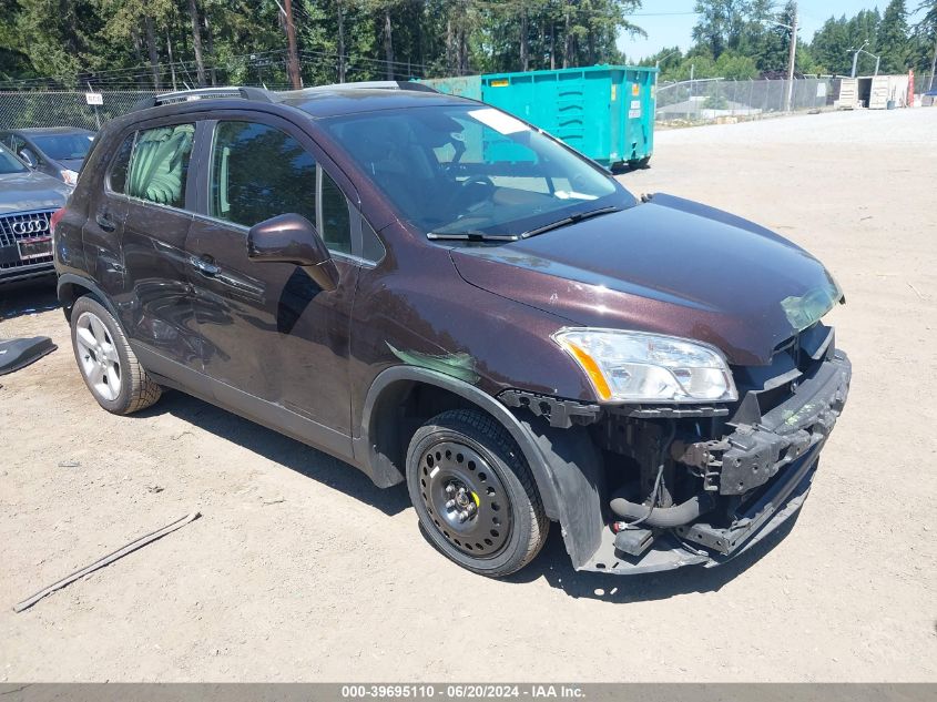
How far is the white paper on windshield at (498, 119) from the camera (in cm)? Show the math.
Edges: (468, 113), (528, 128)
Real span ≈ 34.5 cm
Span in the image = √((528 − 468)² + (128 − 113)²) = 62 px
Focal length ≈ 760 px
Distance from the camera = focal length × real span ÷ span in the image = 760 × 34.5 ÷ 62 = 422.9 cm
